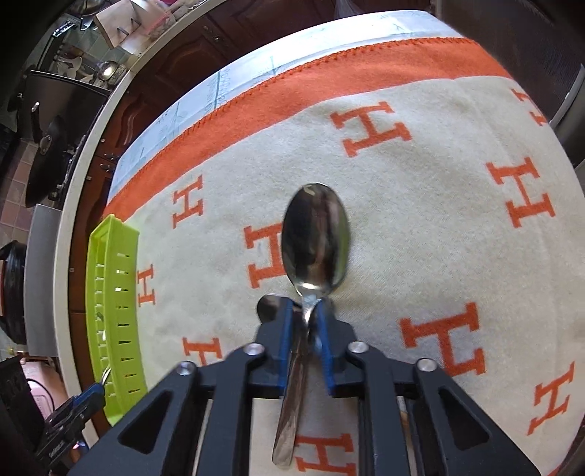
Can you tell how far the surface at x=301, y=80 is from the camera?
Answer:
17.0 cm
How far is the surface at x=485, y=208 from me, looking through this camera?
Answer:
9.9 cm
For the surface at x=472, y=375 and the surface at x=242, y=376, whose distance to the camera is larger?
Answer:
The surface at x=472, y=375
I want to know how far the surface at x=245, y=110 is from the camera.
Answer:
19.1 cm
Tell me how far into the scene the surface at x=135, y=274 sits, measured from the camera.
Answer:
22.0 cm
